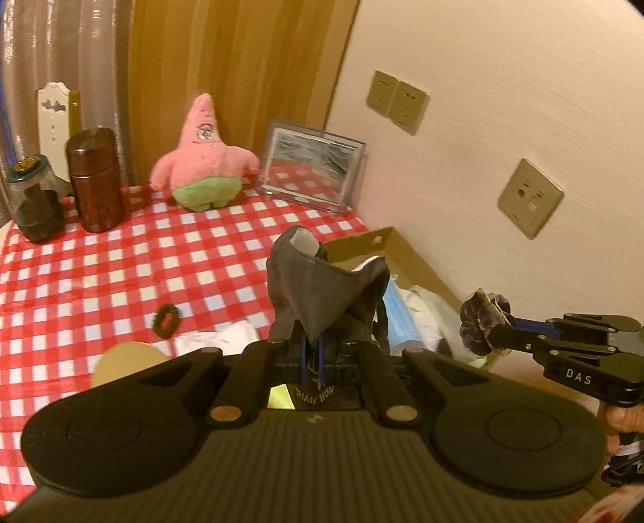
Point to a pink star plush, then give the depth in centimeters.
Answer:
[201,161], 53.7 centimeters

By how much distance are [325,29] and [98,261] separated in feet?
2.300

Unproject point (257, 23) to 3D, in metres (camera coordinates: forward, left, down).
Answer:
(0.492, 0.118, -0.494)

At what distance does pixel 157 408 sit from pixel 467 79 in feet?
1.773

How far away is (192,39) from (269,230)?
0.447 meters

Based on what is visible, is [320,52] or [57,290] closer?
[57,290]

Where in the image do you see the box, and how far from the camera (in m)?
(419,262), 0.555 m

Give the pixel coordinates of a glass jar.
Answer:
[34,205]

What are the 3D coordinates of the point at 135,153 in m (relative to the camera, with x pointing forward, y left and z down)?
(0.579, 0.411, -0.233)

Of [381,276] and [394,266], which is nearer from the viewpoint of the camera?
[381,276]

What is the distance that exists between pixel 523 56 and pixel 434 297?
1.407 ft

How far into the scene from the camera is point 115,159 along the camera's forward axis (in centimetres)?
46.7

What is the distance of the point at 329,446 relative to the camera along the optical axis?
52 mm

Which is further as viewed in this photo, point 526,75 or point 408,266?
point 408,266

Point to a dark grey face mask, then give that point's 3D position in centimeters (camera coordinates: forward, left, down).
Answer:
(318,282), at (13.0, -0.2, 1.2)

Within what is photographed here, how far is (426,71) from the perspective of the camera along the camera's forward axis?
1.475ft

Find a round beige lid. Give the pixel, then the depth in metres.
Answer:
[129, 362], 0.239 metres

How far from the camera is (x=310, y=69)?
0.630 metres

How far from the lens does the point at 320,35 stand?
0.567 m

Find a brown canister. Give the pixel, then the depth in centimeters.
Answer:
(95, 181), 44.0 centimeters

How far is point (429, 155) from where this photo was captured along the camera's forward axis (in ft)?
1.642

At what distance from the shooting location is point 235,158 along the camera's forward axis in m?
0.594

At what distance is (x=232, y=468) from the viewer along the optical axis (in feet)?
0.146
